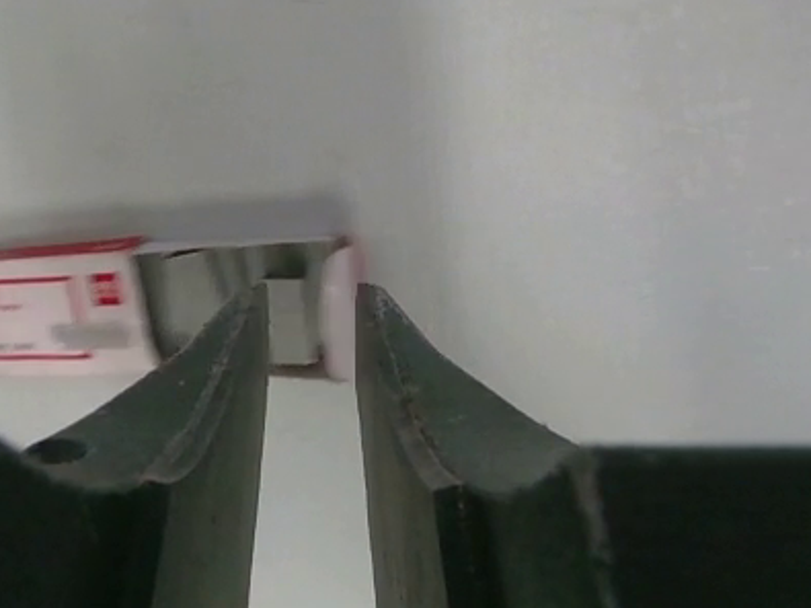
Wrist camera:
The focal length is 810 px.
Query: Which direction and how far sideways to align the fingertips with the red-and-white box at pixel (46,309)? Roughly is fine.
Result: Left 8 cm.
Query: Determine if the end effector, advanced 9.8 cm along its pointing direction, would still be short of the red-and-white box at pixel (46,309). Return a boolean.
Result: False
